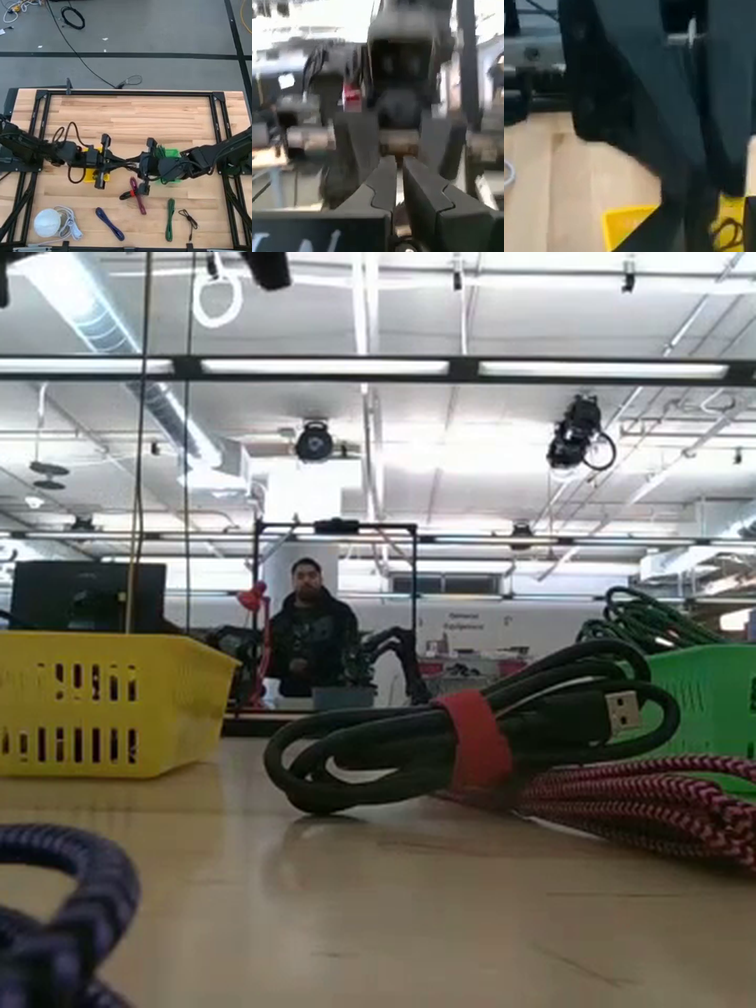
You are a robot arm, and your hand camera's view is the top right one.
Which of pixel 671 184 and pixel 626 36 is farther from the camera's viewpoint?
pixel 626 36

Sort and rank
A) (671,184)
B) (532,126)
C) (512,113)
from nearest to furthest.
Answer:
(671,184) < (512,113) < (532,126)

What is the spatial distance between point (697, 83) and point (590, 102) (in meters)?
0.042

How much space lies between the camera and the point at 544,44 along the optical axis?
146 mm

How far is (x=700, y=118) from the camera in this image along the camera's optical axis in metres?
0.100

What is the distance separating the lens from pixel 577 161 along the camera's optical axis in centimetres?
51.2

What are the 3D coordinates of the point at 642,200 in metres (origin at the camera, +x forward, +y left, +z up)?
(0.467, -0.016, -0.084)

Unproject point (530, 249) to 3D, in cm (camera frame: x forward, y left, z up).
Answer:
(41.5, 9.6, -12.2)

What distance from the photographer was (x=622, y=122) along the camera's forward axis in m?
0.134

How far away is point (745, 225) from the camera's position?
99mm

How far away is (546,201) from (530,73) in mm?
328

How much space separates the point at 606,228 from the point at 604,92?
0.253m

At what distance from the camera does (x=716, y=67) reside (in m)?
0.104

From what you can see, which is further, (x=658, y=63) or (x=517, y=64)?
(x=517, y=64)

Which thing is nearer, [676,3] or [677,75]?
[677,75]

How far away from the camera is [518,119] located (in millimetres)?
165

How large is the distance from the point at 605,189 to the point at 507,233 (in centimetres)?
11.3

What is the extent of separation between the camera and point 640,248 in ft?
0.239

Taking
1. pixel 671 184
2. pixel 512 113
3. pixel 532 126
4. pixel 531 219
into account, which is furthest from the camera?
pixel 532 126

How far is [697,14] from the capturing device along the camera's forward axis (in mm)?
145

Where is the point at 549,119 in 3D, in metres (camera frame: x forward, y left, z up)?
(0.573, 0.105, 0.008)

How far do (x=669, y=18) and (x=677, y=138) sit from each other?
71 millimetres
